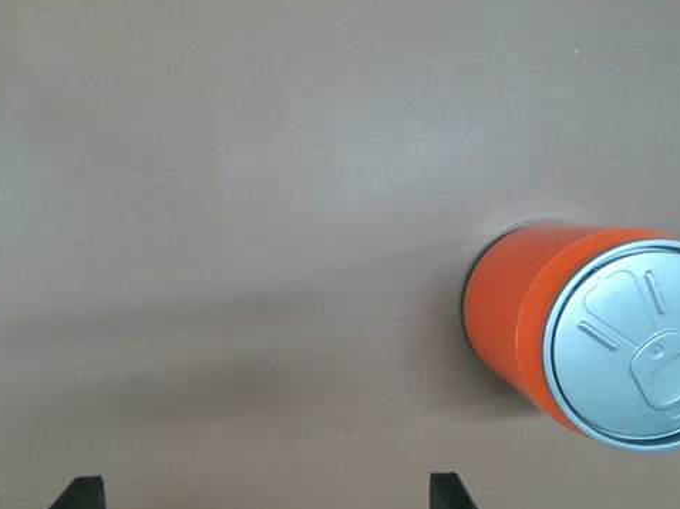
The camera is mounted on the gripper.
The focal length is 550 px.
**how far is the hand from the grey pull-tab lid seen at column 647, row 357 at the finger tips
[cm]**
37.4 cm from the fingertips.

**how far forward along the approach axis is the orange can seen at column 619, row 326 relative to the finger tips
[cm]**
Looks like 25.1 cm.

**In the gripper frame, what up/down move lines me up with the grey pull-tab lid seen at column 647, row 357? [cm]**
Move the gripper 2.8 cm down.

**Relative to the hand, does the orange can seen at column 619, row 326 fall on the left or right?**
My answer: right.

